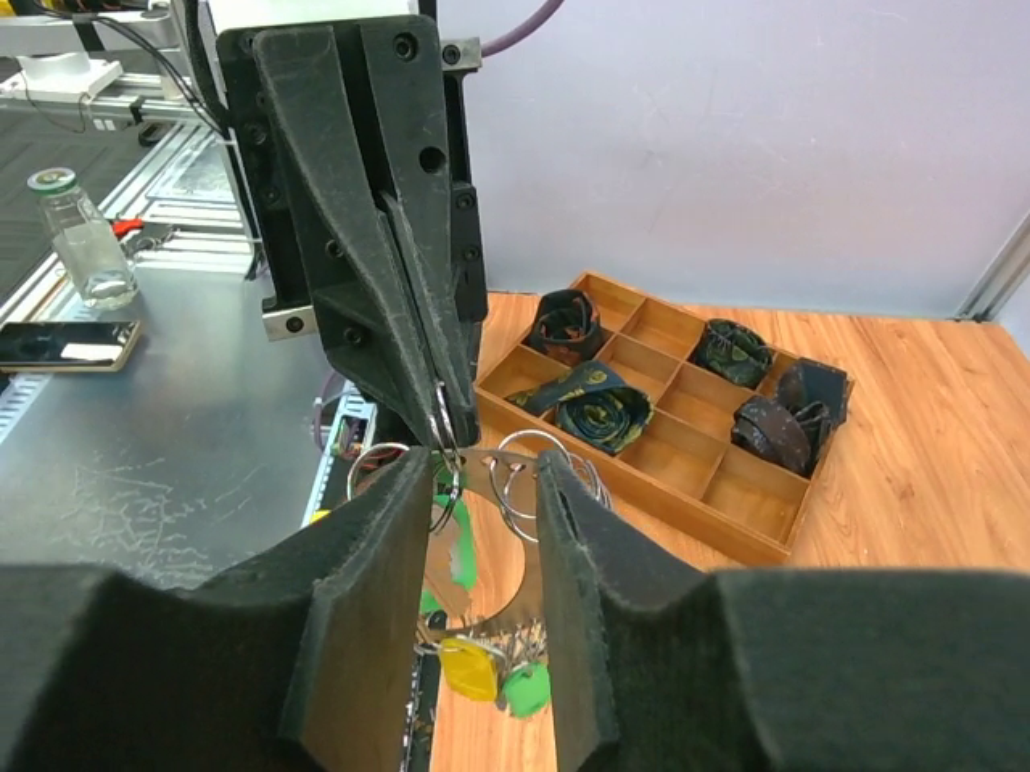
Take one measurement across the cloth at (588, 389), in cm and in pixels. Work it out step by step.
Physical size ≈ 8.1 cm
Endpoints: (566, 432), (602, 364)
Size in the image = √((602 − 566)² + (432 − 364)²) = 77 px
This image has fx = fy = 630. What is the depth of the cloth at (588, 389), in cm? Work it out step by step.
Distance from the camera = focal length × physical size / size in the image = 630 × 8.1 / 77 = 66.3 cm
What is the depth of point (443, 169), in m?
0.18
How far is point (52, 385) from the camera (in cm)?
70.6
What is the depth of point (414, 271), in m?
0.17
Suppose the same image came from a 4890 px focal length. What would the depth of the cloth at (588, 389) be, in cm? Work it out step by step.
Distance from the camera = focal length × physical size / size in the image = 4890 × 8.1 / 77 = 514.4 cm
